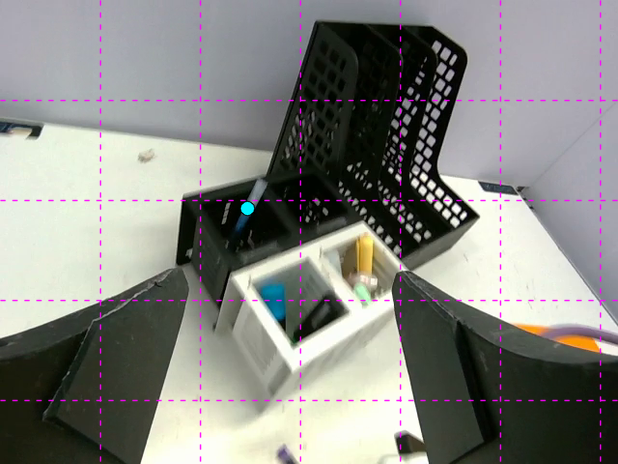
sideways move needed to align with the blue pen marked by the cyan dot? The side offset from the fingertips to the blue pen marked by the cyan dot works out to 5.9 centimetres to the left.
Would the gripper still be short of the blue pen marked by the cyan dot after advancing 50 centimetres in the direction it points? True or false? false
